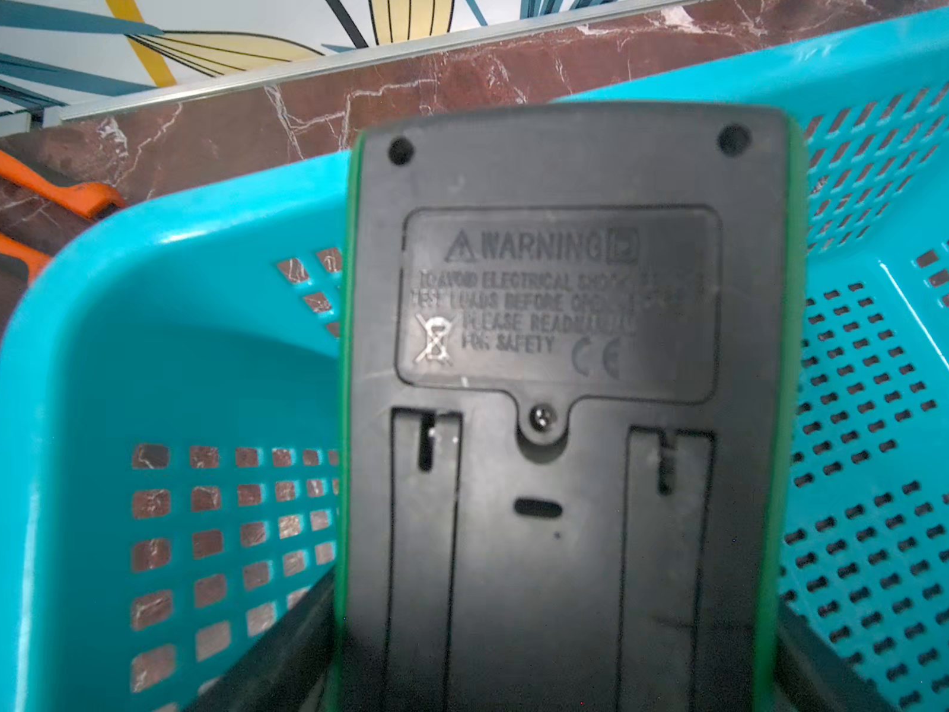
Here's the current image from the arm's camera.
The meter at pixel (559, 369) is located 55 mm from the end effector's fingertips.
